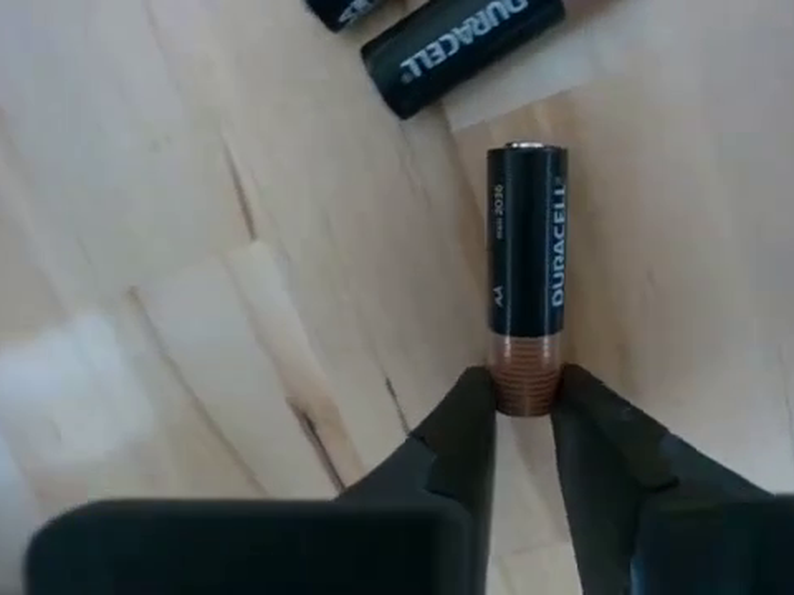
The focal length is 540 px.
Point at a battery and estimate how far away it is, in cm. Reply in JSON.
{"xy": [526, 164], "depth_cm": 7.4}
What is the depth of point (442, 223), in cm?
8.6
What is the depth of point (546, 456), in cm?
9.4
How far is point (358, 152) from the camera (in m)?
0.088
